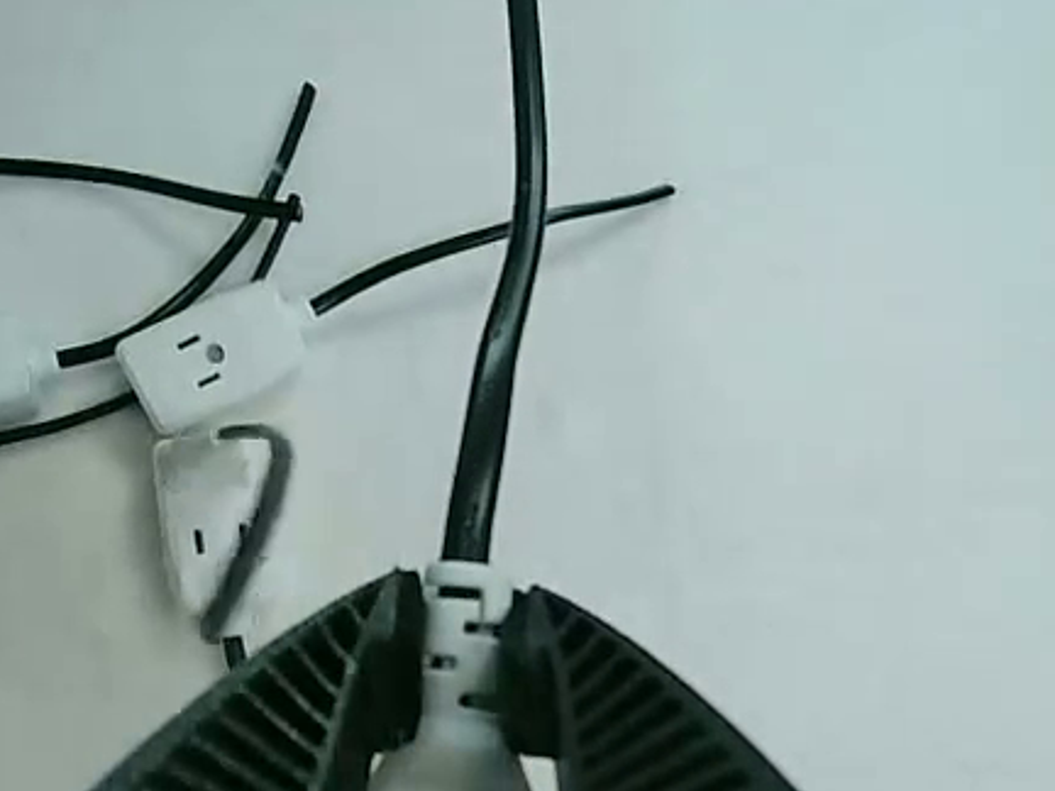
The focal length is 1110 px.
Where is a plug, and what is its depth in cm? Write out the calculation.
Position in the image: (203, 362)
Edges: (137, 393), (307, 313)
Apparent span = sqrt((307 - 137)**2 + (393 - 313)**2) = 188 px
Physical span ~ 5.7 cm
Distance from the camera = focal length * physical span / apparent span = 1110 * 5.7 / 188 = 33.7 cm
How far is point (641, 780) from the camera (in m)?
0.10
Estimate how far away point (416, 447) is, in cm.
34.4
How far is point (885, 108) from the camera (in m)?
0.39
